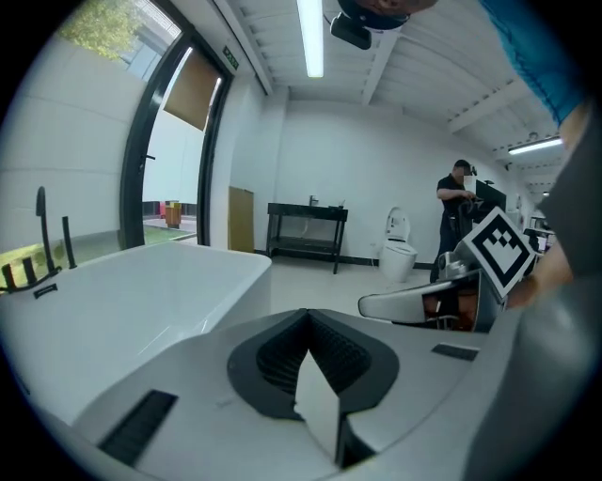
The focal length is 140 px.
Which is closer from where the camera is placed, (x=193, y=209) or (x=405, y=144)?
(x=193, y=209)

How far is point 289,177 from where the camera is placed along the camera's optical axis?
2.15 m

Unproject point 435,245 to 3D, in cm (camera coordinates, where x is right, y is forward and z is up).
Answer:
(239.9, 206.1, -16.3)

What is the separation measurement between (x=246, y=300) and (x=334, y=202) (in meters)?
2.03

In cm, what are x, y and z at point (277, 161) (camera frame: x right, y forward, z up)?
(-41.2, 198.7, 115.2)

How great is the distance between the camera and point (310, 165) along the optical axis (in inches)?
82.21

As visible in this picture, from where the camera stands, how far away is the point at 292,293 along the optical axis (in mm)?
1331

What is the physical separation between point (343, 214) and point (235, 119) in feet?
5.82

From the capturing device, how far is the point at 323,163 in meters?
2.06

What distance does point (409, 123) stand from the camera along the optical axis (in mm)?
1747

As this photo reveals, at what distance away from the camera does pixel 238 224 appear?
67.59 inches

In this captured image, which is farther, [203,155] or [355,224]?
[355,224]

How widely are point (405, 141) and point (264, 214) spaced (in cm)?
266.2

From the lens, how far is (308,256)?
2.37 metres

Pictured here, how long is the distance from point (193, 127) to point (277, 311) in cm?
200.7

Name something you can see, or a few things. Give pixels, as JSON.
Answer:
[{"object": "person", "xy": [452, 216]}, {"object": "tub wall", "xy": [142, 309]}]

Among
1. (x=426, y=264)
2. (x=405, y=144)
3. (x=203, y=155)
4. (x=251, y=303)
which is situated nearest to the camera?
(x=251, y=303)

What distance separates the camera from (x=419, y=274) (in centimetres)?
192.5
